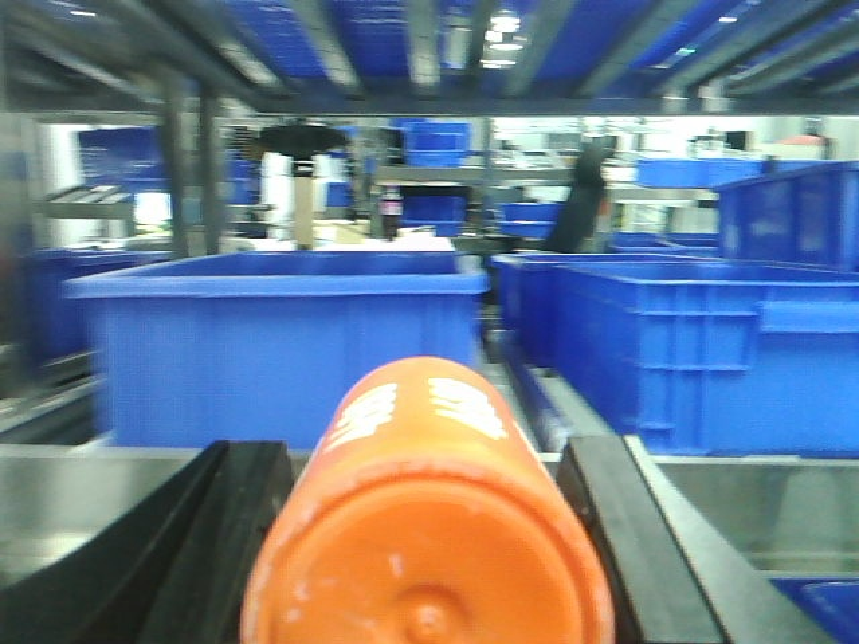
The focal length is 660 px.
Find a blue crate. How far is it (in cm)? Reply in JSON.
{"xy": [246, 345], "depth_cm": 57.3}
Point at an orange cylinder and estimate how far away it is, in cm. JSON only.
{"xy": [424, 529], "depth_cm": 7.7}
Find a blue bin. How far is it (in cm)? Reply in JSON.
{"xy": [797, 215], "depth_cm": 99.9}
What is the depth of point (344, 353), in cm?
57.0
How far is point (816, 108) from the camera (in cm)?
126.3
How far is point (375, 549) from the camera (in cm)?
7.7
